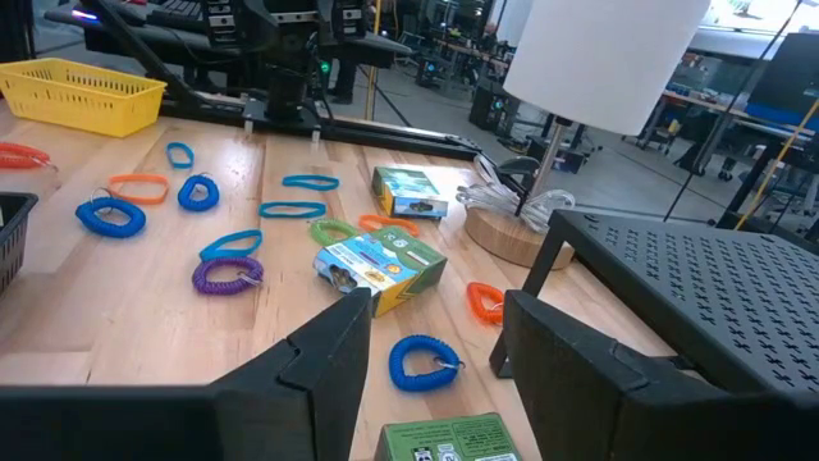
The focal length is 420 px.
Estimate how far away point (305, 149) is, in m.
0.655
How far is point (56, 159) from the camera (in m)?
0.439
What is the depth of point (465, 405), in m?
0.282
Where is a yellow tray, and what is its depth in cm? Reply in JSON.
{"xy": [60, 91], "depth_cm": 49.0}
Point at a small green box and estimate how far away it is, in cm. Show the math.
Location: (458, 439)
Edge pixels: (380, 436), (508, 436)
Apparent size = 508 - 380 = 128 px
Real size ≈ 7.3 cm
Depth = focal length * real size / apparent size = 420 * 7.3 / 128 = 24.0 cm
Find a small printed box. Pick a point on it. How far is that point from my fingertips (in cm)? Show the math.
Where the fingertips would meet: pixel (446, 302), depth ≈ 10.9 cm
Small printed box: pixel (405, 191), depth ≈ 52.3 cm
Ahead = object depth - fingertip depth = 52.3 - 10.9 = 41.4 cm
Right of the fingertips ≈ -1.3 cm
Down from the fingertips ≈ -7.0 cm
Straight-line distance = sqrt(ahead^2 + right^2 + down^2) = sqrt(41.4^2 + (-1.3)^2 + (-7.0)^2) = 42.0 cm
